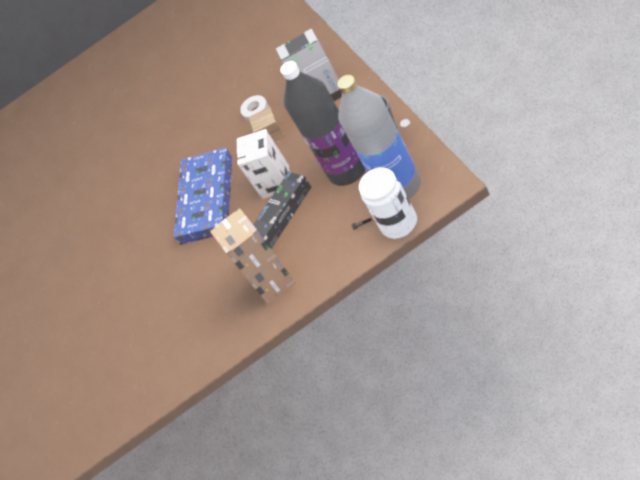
Operator: How far is the block at column 267, row 123 beyond the spot at pixel column 308, row 83 as seen from the camera, in metres?
Robot: roughly 0.30 m
Operator: If you stretched a string from the spot at pixel column 332, row 7 straight to the box at column 202, row 195, how long would it be, in metres?
Robot: roughly 1.95 m
Operator: Distance between the jar at column 388, row 203 and the block at column 267, row 123 please
Report lengths in metres.
Robot: roughly 0.45 m
Operator: Please report the distance between the lens and the box at column 202, row 195. Report lengths in metres.
Robot: roughly 2.18 m
Operator: Of the jar at column 388, row 203 and the spot at pixel column 26, row 360, which sits deeper in the scene?
Robot: the spot at pixel column 26, row 360
Operator: Compare the spot at pixel column 332, row 7 with the spot at pixel column 214, row 213: which one is closer to the camera?
Robot: the spot at pixel column 214, row 213
